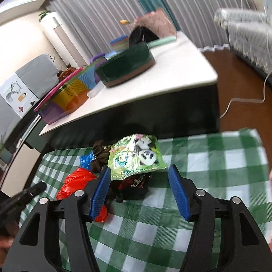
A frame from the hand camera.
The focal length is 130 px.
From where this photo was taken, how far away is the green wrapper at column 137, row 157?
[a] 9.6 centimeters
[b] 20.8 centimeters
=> b
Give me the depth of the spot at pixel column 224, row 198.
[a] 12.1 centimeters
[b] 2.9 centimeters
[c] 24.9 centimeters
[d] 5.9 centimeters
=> a
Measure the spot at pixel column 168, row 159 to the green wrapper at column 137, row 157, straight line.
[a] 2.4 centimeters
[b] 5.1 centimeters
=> b
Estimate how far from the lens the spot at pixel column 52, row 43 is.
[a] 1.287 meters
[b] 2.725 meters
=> a
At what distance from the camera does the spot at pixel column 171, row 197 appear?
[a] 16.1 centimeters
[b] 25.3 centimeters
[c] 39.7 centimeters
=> a
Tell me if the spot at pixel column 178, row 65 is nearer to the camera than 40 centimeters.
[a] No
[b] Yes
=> b
